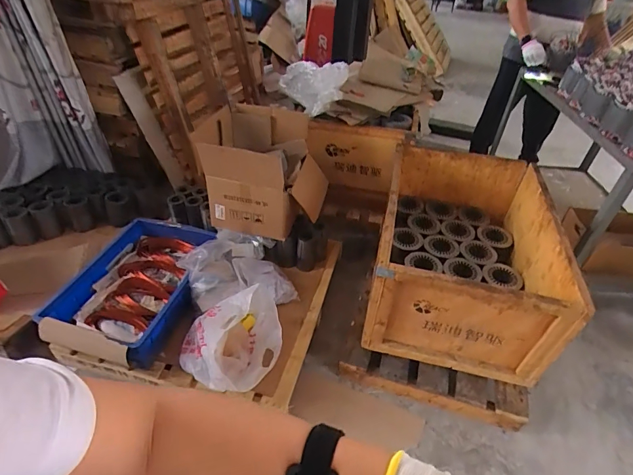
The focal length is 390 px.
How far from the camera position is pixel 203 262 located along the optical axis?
5.333 ft

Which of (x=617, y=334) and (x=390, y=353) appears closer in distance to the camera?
(x=390, y=353)

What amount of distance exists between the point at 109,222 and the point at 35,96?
72.4cm

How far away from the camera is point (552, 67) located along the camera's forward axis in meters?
2.094

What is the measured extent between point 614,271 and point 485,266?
0.688 metres

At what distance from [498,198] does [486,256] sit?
43.7 centimetres

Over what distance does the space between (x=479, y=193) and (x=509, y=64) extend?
96.7 cm

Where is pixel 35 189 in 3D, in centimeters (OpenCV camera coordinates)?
(-151.6, -25.9, 207.7)

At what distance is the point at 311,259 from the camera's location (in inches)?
72.51

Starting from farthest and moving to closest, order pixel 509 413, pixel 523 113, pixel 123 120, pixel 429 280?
1. pixel 523 113
2. pixel 123 120
3. pixel 509 413
4. pixel 429 280

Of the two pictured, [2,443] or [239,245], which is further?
[239,245]

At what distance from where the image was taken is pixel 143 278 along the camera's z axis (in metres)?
1.665

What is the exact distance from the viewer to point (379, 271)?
120.5cm

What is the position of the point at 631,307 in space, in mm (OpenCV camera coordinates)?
(1642, 365, 2007)

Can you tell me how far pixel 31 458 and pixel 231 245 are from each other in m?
1.647

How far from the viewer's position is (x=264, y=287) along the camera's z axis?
5.545ft

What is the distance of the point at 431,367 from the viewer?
147.2 centimetres

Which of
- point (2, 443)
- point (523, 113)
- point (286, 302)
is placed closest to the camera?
point (2, 443)

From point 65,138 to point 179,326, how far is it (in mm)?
1257

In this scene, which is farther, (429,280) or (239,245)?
(239,245)

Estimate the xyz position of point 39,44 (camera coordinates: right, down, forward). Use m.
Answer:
(-1.206, -0.839, 1.676)

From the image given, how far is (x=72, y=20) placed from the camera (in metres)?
2.008

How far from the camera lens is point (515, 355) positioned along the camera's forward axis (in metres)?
1.304
